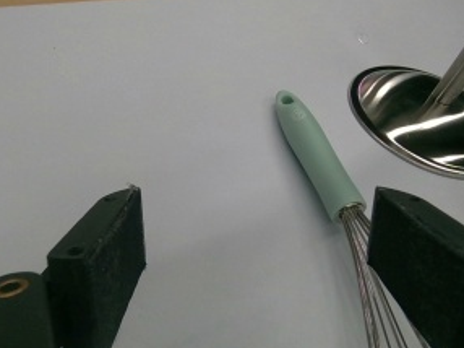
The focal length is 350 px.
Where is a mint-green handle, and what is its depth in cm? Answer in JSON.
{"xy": [338, 194], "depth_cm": 20.9}
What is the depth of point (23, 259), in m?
0.184
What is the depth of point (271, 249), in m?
0.209
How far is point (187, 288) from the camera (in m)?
0.187
